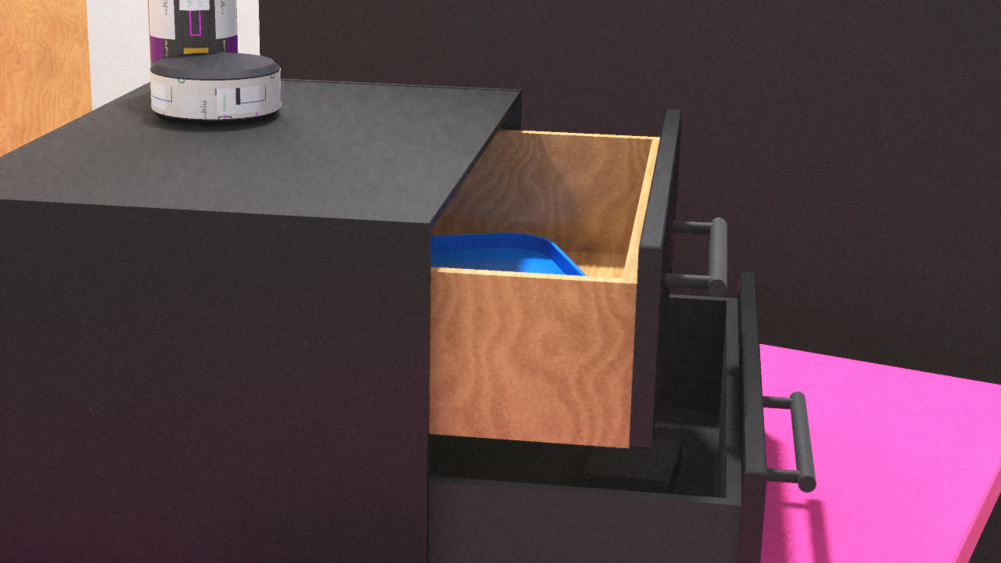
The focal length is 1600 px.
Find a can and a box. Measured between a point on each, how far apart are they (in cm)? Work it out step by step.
Can: at (215, 88), depth ≈ 102.0 cm
Box: at (635, 467), depth ≈ 105.5 cm
Gap across the image ≈ 36.6 cm
Depth gap = 105.5 - 102.0 = 3.5 cm
Straight-line distance = √(gap across the image² + depth gap²) = √(36.6² + 3.5²) = 36.8 cm
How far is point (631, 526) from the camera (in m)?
0.85
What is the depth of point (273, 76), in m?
1.05
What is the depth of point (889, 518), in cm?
105.4
